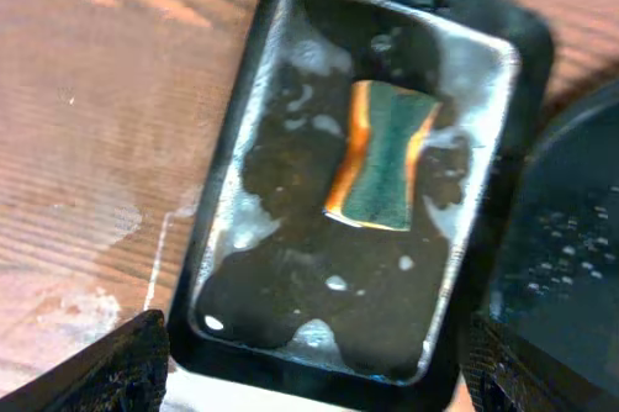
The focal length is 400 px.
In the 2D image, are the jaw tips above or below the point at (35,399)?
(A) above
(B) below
(A) above
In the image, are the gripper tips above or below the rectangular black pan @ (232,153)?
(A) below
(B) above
(A) below
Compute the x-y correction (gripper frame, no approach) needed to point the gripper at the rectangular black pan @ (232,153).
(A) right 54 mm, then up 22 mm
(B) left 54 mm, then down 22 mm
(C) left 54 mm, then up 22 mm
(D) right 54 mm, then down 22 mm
(B) left 54 mm, then down 22 mm
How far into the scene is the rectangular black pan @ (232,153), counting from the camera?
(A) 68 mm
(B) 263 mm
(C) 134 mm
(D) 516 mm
(B) 263 mm
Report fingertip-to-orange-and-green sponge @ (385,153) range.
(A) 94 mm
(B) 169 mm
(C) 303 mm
(B) 169 mm
